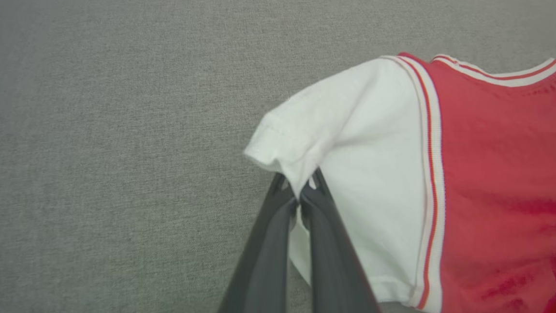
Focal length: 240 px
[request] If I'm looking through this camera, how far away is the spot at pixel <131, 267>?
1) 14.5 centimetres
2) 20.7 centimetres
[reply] 1
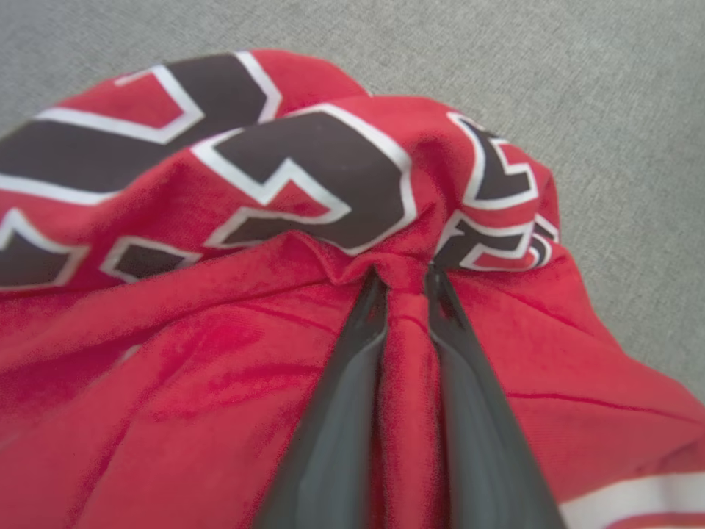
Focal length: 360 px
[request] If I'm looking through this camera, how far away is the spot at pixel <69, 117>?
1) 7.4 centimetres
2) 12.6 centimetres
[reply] 1
